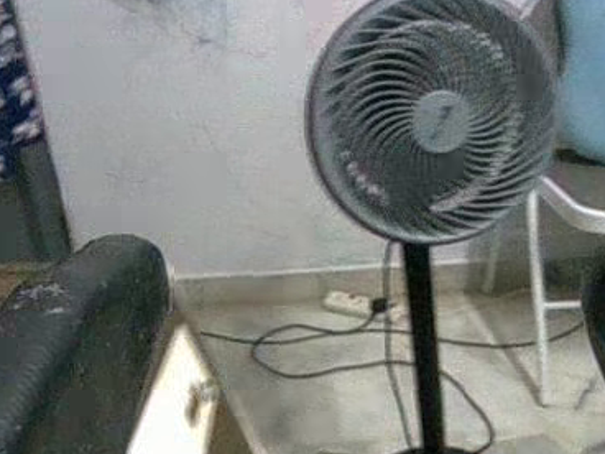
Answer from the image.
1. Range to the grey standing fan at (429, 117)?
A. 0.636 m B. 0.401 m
A.
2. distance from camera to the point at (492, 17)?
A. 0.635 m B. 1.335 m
A.
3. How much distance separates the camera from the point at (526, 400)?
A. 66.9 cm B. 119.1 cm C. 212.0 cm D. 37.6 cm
B.
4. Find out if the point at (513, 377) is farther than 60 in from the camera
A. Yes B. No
B.
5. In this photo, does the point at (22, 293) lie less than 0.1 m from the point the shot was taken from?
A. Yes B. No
A.
